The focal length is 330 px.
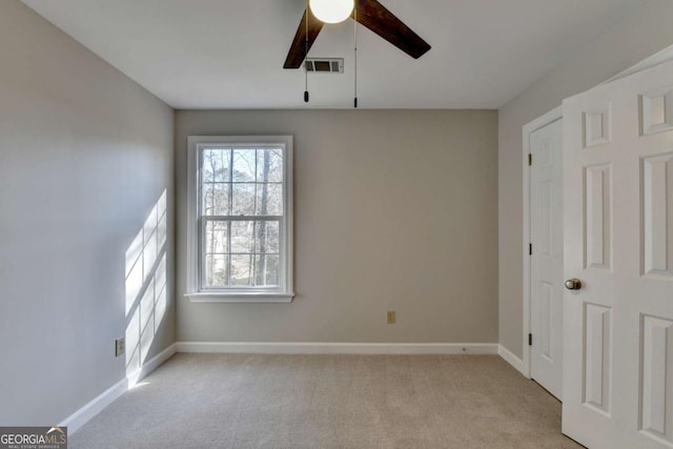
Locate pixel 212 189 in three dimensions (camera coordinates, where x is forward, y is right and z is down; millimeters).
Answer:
(3391, -1284, -361)

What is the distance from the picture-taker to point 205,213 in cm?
338

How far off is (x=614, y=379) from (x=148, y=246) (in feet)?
11.1

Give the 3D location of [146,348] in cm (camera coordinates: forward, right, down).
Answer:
(285, -166, 108)

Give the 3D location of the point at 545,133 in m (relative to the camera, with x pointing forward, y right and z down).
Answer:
(2.57, 1.65, -0.72)

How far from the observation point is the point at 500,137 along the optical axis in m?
3.28

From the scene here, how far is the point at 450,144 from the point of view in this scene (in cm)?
332

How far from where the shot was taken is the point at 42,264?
1.85m

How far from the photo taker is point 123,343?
8.27 feet

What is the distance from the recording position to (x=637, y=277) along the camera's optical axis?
1.63 m

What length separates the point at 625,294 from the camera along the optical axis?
1679mm

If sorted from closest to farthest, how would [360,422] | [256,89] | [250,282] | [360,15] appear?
[360,15]
[360,422]
[256,89]
[250,282]

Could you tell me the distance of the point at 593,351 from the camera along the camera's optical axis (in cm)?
183

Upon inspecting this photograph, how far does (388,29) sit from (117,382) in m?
2.98

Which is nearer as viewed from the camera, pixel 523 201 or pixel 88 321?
pixel 88 321

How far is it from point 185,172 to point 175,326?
1577 mm

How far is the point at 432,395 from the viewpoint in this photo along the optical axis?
8.18 feet

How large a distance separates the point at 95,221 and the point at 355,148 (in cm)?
228

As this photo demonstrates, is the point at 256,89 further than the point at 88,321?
Yes

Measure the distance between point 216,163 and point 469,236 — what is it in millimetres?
2710

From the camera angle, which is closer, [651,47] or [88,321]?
[651,47]

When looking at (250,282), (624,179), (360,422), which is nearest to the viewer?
(624,179)

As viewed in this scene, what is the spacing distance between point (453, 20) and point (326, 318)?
2689 millimetres
